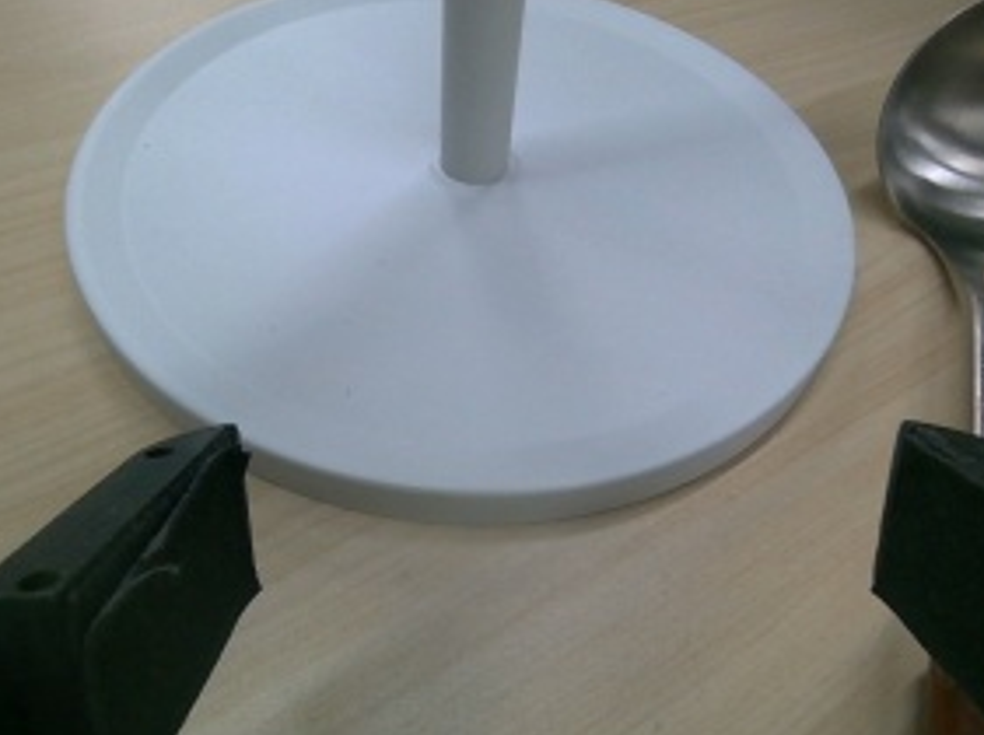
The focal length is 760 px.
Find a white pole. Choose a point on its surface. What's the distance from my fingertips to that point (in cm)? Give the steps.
Where the fingertips would meet: pixel (560, 457), depth ≈ 11.2 cm
White pole: pixel (460, 138), depth ≈ 19.1 cm
Forward = object depth - fingertip depth = 19.1 - 11.2 = 7.9 cm
Right of the fingertips ≈ -1.8 cm
Down from the fingertips ≈ -7.6 cm
Straight-line distance = √(forward² + right² + down²) = √(7.9² + (-1.8)² + (-7.6)²) = 11.1 cm
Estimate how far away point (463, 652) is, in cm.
13.9
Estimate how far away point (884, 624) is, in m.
0.15
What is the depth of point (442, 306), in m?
0.17
